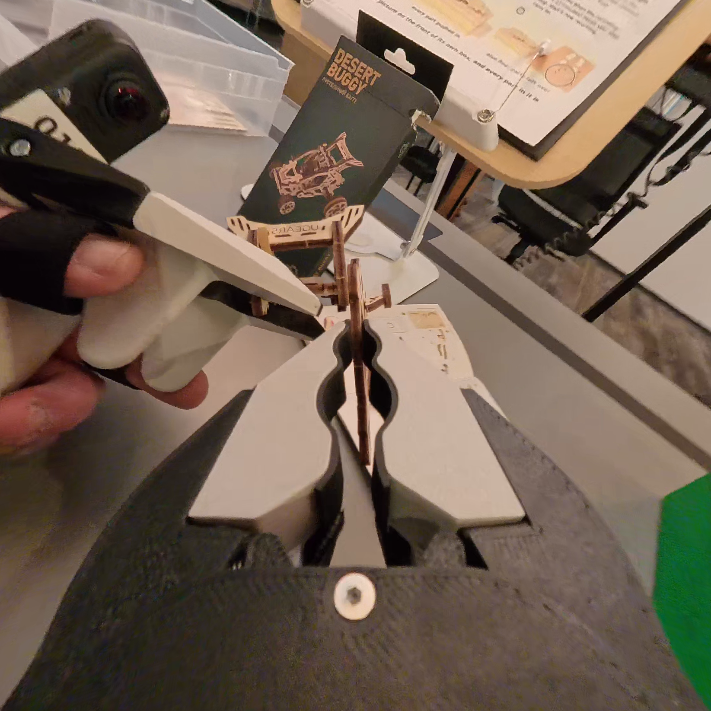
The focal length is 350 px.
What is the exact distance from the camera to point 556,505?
0.07 m

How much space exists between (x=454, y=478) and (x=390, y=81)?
0.966ft

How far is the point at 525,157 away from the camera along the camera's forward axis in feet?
0.88

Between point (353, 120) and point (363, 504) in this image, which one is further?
point (353, 120)

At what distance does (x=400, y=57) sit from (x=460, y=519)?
12.89 inches

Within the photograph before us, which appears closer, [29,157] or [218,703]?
[218,703]

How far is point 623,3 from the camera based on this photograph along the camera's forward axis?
275 mm

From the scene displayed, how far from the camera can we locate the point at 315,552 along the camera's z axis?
18.2 centimetres

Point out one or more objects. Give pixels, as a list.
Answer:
- clear plastic storage tray (146, 53)

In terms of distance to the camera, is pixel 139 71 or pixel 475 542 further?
pixel 139 71

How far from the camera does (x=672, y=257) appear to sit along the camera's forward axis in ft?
11.42

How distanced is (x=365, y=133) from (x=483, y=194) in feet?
13.16

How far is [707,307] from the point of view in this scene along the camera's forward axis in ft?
11.52

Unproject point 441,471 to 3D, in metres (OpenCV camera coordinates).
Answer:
(0.018, 0.024, 0.072)

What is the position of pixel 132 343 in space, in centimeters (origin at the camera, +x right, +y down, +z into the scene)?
(-7.3, -0.3, 11.5)

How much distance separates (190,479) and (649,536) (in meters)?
0.38

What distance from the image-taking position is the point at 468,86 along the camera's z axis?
0.28 m

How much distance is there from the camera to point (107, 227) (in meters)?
0.12
